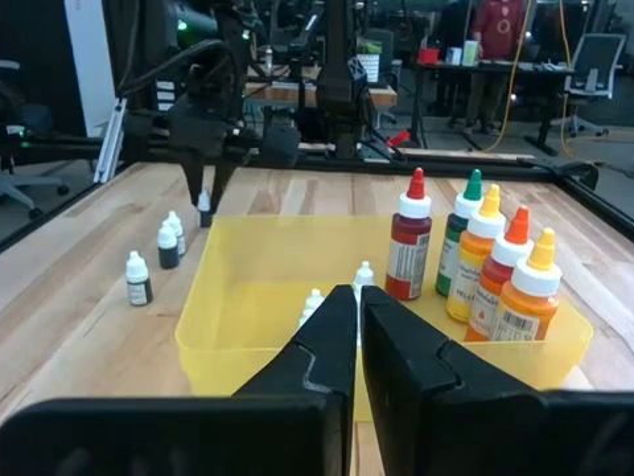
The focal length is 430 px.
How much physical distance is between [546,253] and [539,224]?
0.351m

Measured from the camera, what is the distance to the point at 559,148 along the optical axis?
4492 millimetres

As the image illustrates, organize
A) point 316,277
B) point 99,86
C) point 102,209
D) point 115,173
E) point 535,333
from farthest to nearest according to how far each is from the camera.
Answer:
point 99,86, point 115,173, point 102,209, point 316,277, point 535,333

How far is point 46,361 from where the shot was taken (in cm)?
31.4

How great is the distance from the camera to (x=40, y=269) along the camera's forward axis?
0.427m

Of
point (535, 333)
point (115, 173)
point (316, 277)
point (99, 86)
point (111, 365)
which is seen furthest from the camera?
point (99, 86)

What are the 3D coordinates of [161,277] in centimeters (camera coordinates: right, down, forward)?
(-15.2, 3.8, 42.4)

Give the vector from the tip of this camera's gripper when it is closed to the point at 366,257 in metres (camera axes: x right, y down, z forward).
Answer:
(0.036, 0.000, 0.306)

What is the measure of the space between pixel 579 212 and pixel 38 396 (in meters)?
0.677

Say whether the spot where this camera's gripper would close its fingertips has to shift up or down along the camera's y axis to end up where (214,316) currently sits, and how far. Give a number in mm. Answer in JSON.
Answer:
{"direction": "down", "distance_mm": 46}

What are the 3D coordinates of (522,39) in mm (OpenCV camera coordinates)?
(1851, -1790, 3803)

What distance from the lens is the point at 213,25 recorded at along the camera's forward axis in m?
0.398

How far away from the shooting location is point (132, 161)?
74.8 centimetres

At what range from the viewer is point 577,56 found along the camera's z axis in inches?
164.56

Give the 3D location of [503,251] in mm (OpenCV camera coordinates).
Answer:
(130, 10, 296)

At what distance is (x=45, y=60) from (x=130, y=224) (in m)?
2.794

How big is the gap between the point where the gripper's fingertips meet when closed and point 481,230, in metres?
0.256

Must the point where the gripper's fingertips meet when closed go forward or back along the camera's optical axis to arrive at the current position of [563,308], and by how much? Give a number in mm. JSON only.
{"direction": "forward", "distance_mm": 165}

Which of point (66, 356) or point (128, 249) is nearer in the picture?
point (66, 356)

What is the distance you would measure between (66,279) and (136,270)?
9.8cm

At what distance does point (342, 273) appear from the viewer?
1.388ft

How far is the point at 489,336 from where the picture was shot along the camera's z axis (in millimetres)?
310

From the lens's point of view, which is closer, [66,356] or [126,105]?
[66,356]

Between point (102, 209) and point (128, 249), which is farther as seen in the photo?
point (102, 209)

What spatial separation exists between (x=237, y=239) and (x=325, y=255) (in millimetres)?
84

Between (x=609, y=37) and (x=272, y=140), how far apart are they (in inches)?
199.32

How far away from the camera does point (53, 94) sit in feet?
8.977
